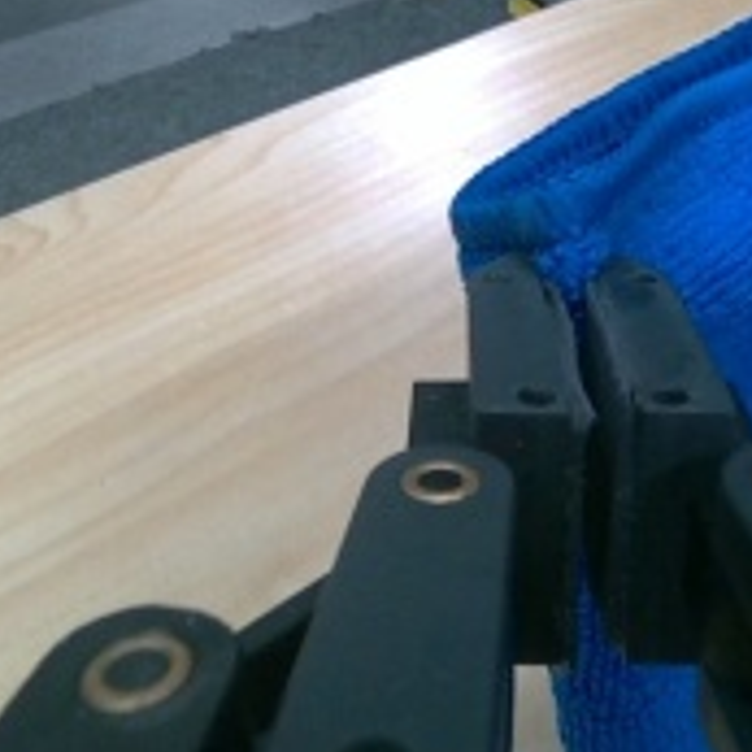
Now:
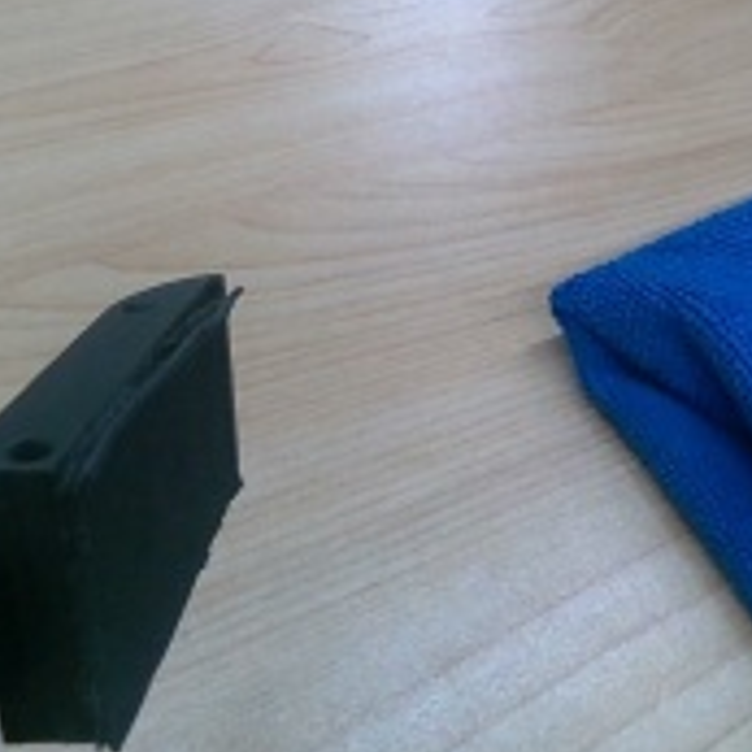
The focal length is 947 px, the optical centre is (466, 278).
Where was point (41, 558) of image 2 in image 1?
on the gripper
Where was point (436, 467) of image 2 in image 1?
out of view
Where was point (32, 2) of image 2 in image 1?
out of view
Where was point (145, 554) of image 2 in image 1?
on the gripper
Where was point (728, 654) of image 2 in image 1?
out of view
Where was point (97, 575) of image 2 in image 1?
on the gripper
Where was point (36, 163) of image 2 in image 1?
out of view
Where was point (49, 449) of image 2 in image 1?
on the gripper
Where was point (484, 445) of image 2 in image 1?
out of view
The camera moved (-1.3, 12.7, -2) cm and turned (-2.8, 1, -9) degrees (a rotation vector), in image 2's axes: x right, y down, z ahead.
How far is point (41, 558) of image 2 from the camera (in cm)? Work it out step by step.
Same point in image 1: it moves with the camera, so can't triangulate
Depth: about 6.6 cm
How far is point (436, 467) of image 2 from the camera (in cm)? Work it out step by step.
Same point in image 1: out of view, so can't triangulate
Depth: about 17.1 cm
